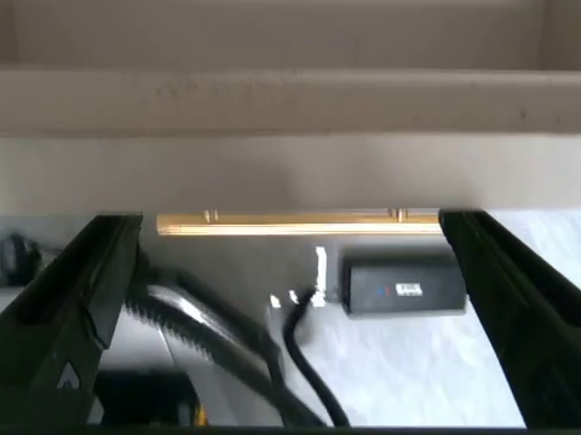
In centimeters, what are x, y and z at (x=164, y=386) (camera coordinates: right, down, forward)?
(-13.7, 18.3, 42.2)

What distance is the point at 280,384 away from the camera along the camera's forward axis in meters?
0.44

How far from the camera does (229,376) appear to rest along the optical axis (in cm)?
42.1

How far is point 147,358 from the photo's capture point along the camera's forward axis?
0.41 m

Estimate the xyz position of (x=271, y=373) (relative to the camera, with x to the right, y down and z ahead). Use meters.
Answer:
(-0.022, 0.172, 0.437)

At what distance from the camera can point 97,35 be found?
0.24 metres

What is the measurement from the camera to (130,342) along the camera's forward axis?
40.4 cm

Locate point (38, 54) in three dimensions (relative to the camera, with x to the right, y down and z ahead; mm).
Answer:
(-156, -100, 234)

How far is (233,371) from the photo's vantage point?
416 millimetres

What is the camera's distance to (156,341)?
0.40m

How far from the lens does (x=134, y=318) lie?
0.39m

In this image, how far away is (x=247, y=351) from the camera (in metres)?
0.42

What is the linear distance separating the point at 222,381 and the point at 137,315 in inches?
4.52

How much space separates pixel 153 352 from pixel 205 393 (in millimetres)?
73
